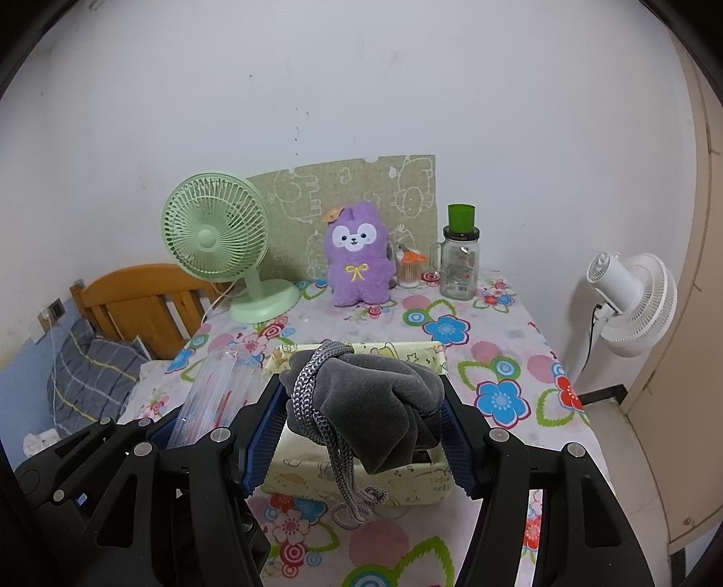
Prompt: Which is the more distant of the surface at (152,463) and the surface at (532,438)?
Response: the surface at (532,438)

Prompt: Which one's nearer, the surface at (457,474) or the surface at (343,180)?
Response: the surface at (457,474)

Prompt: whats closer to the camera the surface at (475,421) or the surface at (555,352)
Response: the surface at (475,421)

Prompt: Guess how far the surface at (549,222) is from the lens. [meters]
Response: approx. 0.559 metres

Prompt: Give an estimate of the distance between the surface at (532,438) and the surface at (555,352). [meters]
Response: approx. 0.681 metres

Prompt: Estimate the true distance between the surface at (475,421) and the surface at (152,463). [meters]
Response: approx. 0.102 metres

